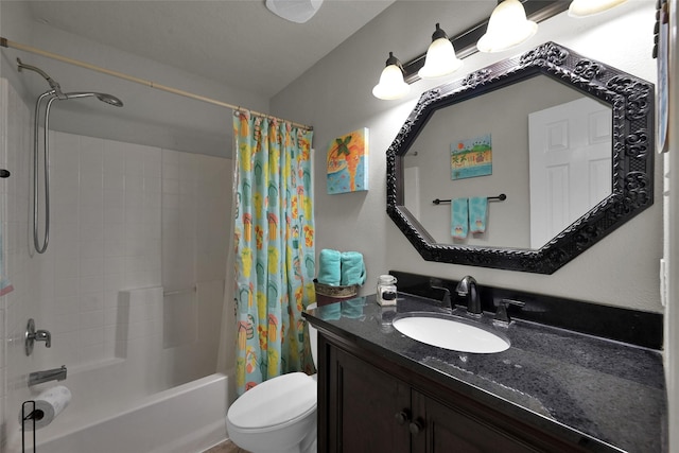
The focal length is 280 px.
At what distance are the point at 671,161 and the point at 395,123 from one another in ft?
3.91

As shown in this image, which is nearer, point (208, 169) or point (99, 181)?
point (99, 181)

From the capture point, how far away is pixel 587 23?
0.92 m

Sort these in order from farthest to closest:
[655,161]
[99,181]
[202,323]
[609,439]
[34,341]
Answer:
[202,323]
[99,181]
[34,341]
[655,161]
[609,439]

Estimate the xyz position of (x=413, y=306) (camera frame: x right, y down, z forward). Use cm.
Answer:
(33, 36, 126)

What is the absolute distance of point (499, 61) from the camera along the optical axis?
1.12 metres

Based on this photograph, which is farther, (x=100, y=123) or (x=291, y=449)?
(x=100, y=123)

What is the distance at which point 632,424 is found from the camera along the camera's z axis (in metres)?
0.50

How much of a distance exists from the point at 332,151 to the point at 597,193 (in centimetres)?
136

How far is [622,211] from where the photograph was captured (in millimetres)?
833

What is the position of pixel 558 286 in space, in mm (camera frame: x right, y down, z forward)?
(751, 207, 965)

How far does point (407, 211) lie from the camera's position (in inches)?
57.6

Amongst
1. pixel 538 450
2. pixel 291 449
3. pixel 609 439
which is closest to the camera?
pixel 609 439

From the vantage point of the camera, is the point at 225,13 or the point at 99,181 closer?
the point at 225,13

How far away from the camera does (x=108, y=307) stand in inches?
77.7

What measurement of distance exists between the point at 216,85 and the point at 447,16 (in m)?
1.92

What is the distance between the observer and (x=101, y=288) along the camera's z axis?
195 centimetres

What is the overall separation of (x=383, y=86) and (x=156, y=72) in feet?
6.00

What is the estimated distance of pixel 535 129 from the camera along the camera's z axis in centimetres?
103

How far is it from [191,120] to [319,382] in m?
2.25

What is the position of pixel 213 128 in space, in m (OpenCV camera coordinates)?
(-1.10, -0.85, 2.46)

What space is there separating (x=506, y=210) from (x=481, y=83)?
532mm

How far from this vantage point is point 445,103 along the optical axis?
4.25ft
